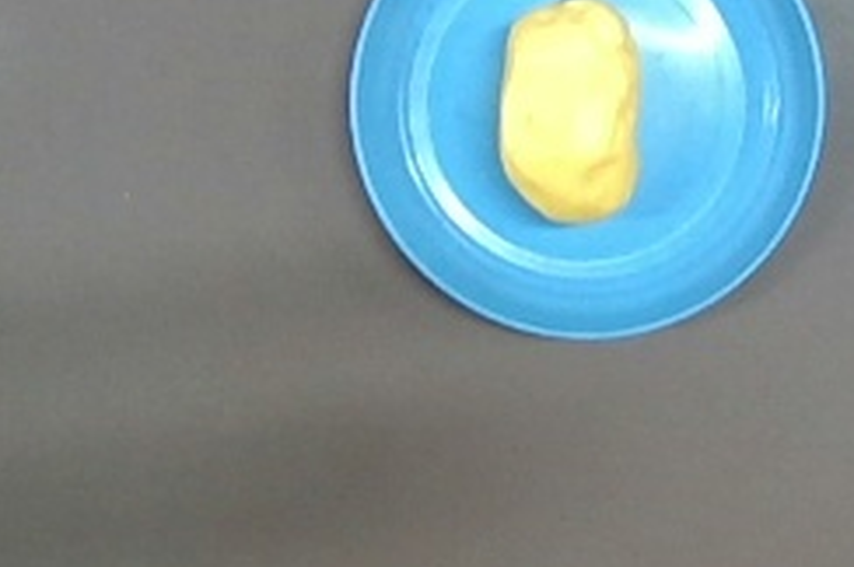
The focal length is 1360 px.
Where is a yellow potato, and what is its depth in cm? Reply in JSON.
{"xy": [575, 64], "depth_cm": 53.7}
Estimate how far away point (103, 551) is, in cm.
59.5
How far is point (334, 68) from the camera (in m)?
0.589
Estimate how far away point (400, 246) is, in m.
0.570
